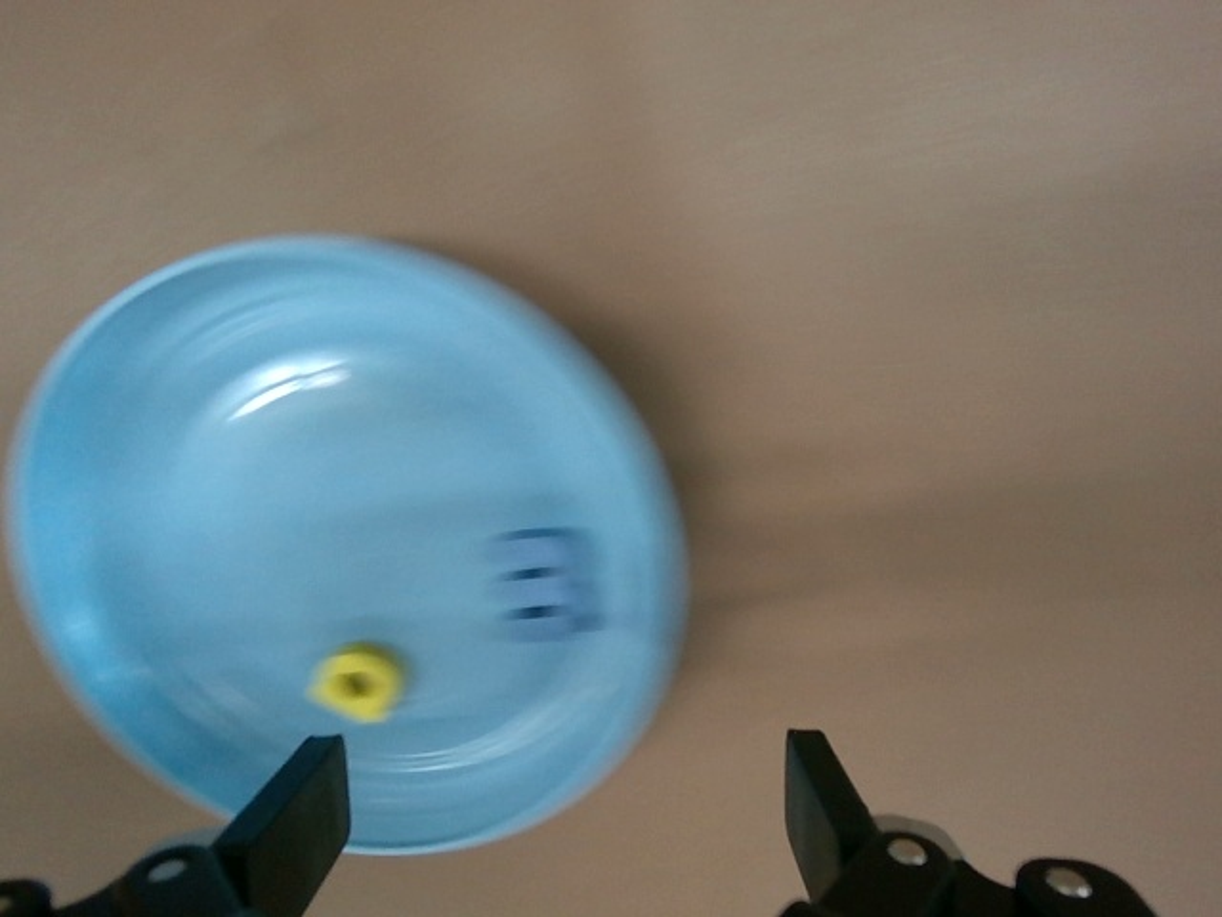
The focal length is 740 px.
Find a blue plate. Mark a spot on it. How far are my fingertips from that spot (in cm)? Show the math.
Where the fingertips would meet: at (570, 746), depth ≈ 16.4 cm
Blue plate: at (153, 423), depth ≈ 22.0 cm
Forward = object depth - fingertip depth = 22.0 - 16.4 = 5.6 cm
Right of the fingertips ≈ -12.9 cm
Down from the fingertips ≈ -7.5 cm
Straight-line distance = √(forward² + right² + down²) = √(5.6² + (-12.9)² + (-7.5)²) = 15.9 cm
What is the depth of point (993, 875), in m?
0.264
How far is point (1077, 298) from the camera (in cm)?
20.5
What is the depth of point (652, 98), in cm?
19.7
